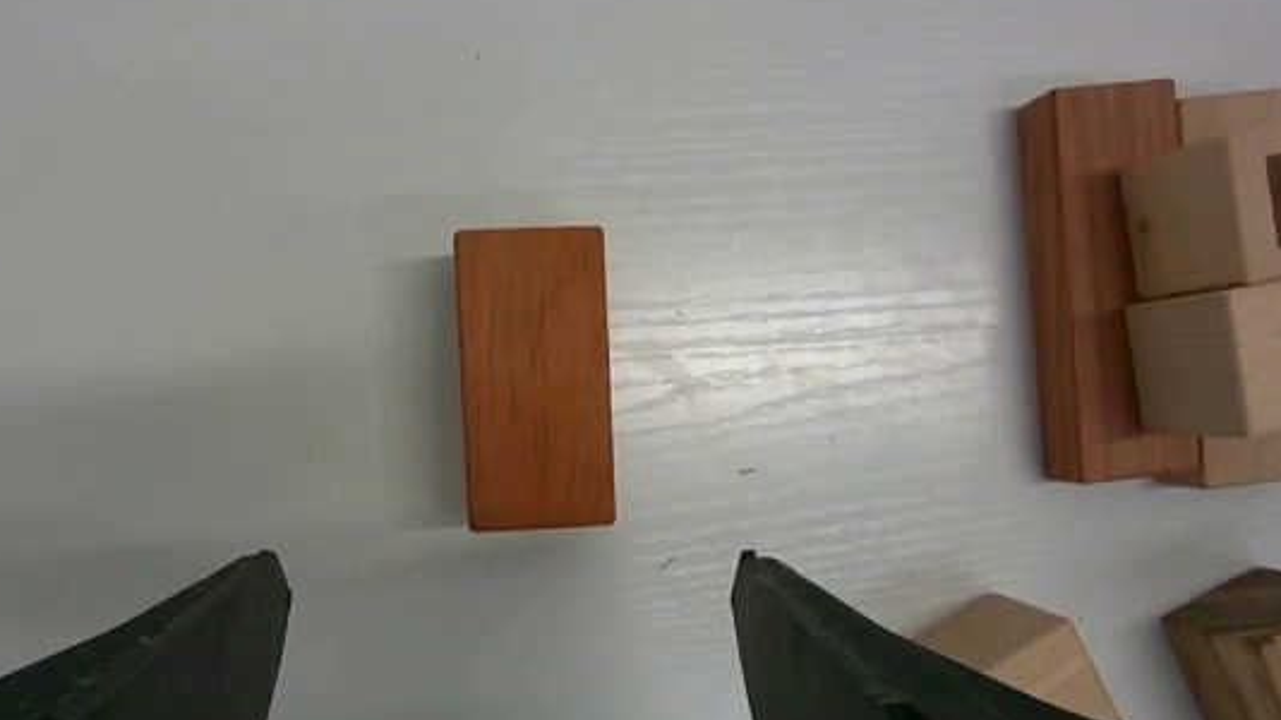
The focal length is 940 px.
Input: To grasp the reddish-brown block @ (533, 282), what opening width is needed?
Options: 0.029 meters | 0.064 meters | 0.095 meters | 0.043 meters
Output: 0.029 meters
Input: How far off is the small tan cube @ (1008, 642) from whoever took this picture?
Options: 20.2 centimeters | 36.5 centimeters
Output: 20.2 centimeters
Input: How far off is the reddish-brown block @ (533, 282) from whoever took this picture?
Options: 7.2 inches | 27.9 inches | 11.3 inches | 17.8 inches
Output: 7.2 inches
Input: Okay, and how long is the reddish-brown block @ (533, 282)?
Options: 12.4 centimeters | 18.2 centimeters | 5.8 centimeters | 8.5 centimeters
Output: 5.8 centimeters
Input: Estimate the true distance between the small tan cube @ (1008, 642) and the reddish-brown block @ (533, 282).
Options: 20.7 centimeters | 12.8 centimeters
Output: 12.8 centimeters
